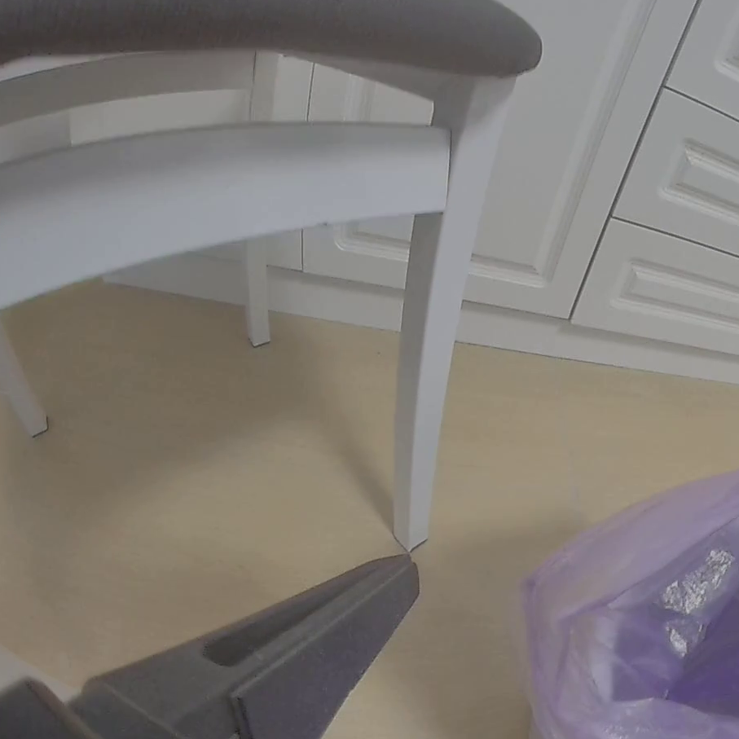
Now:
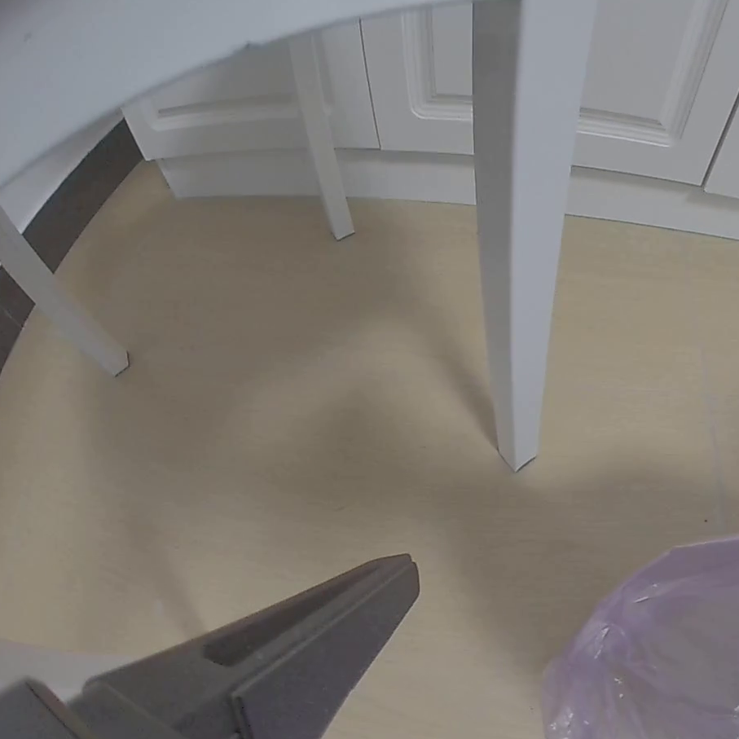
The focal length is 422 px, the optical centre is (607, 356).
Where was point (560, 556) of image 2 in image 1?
[451, 623]
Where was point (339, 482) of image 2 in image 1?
[248, 556]
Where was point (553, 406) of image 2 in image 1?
[442, 498]
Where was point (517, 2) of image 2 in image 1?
[442, 213]
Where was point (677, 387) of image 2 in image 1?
[549, 483]
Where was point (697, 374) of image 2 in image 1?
[567, 472]
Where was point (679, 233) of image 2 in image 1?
[552, 359]
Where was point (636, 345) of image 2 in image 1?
[514, 449]
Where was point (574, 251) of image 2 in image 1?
[462, 372]
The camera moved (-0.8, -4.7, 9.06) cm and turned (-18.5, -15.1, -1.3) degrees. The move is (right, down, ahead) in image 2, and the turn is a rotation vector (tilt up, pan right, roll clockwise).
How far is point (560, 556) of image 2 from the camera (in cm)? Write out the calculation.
Match in image 1: (451, 623)
Lens distortion: too large to triangulate
Depth ≈ 33.4 cm
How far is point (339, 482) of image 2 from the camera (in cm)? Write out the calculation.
Match in image 1: (248, 556)
Lens distortion: too large to triangulate
Depth ≈ 32.6 cm
